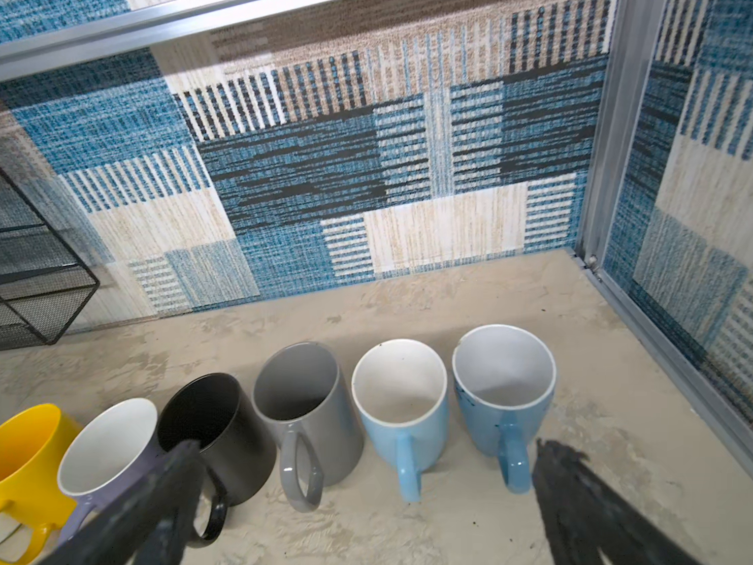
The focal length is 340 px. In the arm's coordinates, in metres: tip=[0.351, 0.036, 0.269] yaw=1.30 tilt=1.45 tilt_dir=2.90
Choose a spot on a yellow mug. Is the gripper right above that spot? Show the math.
Yellow mug: pixel (10, 495)
Going straight down, the gripper lands: below the picture
Offset right in the picture ≈ -0.356 m
Offset up in the picture ≈ 0.100 m
Picture right, in the arm's axes = (cos(yaw), sin(yaw)) = (cos(1.30), sin(1.30)) = (0.267, 0.964)
Picture up, in the arm's axes = (-sin(yaw), cos(yaw)) = (-0.964, 0.267)
Move = offset right * picture right + offset up * picture up = -0.356 * (0.267, 0.964) + 0.100 * (-0.964, 0.267) = (-0.191, -0.316) m
Goal = tip + move = (0.351, 0.036) + (-0.191, -0.316) = (0.160, -0.280) m
Length of the move = sqrt((-0.191)^2 + (-0.316)^2) = 0.369 m
Lined up (within 0.02 m)? 0.369 >= 0.02, so no
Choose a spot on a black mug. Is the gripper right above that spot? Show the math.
Black mug: pixel (210, 414)
Going straight down, the gripper lands: below the picture
Offset right in the picture ≈ -0.210 m
Offset up in the picture ≈ 0.175 m
Picture right, in the arm's axes = (cos(yaw), sin(yaw)) = (cos(1.30), sin(1.30)) = (0.267, 0.964)
Picture up, in the arm's axes = (-sin(yaw), cos(yaw)) = (-0.964, 0.267)
Move = offset right * picture right + offset up * picture up = -0.210 * (0.267, 0.964) + 0.175 * (-0.964, 0.267) = (-0.225, -0.156) m
Goal = tip + move = (0.351, 0.036) + (-0.225, -0.156) = (0.126, -0.120) m
Length of the move = sqrt((-0.225)^2 + (-0.156)^2) = 0.274 m
Lined up (within 0.02 m)? 0.274 >= 0.02, so no
